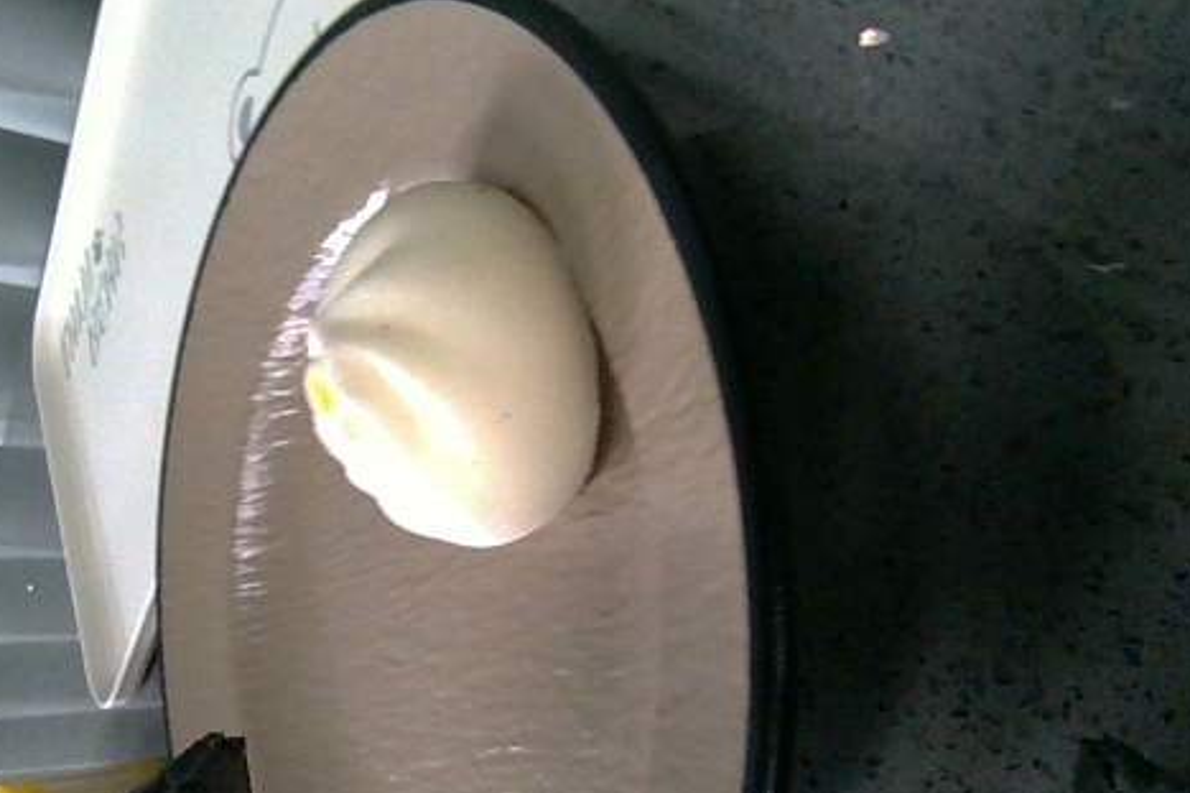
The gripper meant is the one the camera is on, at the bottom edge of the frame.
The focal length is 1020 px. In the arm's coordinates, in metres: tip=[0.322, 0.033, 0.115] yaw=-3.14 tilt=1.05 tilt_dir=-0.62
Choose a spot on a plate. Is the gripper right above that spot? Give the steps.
Plate: pixel (505, 758)
Spot straight below the gripper: (770, 744)
Error right in the image ≈ -0.093 m
Error up in the image ≈ -0.022 m
Image right, in the arm's axes = (cos(yaw), sin(yaw)) = (cos(-3.14), sin(-3.14)) = (-1.000, -0.002)
Image up, in the arm's axes = (-sin(yaw), cos(yaw)) = (0.002, -1.000)
Move = error right × image right + error up × image up = -0.093 × (-1.000, -0.002) + (-0.022) × (0.002, -1.000) = (0.093, 0.022) m
Goal = tip + move = (0.322, 0.033) + (0.093, 0.022) = (0.415, 0.055) m
Distance to move = √(0.093² + 0.022²) = 0.096 m
Lined up (within 0.02 m)? 0.096 ≥ 0.02, so no
